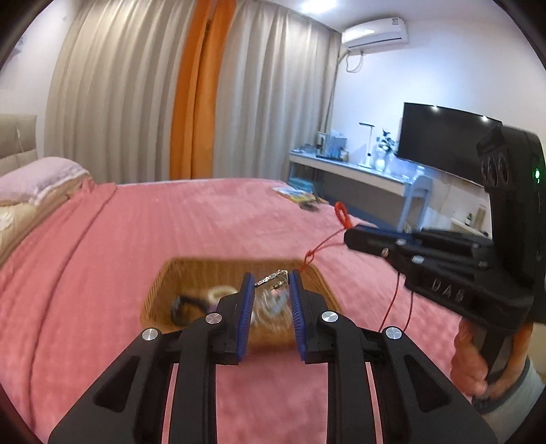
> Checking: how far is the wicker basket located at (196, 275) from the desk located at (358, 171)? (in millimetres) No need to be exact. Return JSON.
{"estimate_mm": 1438}
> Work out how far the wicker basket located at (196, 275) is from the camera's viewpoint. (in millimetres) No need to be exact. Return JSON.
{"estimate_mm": 371}
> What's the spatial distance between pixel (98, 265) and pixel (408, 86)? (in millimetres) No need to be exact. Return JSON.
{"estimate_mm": 2383}
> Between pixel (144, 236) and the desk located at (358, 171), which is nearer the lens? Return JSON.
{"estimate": "pixel (144, 236)"}
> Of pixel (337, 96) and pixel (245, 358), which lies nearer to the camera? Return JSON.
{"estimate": "pixel (245, 358)"}
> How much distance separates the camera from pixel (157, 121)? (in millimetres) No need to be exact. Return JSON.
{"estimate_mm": 1459}
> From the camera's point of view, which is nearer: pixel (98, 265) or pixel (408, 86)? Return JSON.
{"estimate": "pixel (98, 265)"}
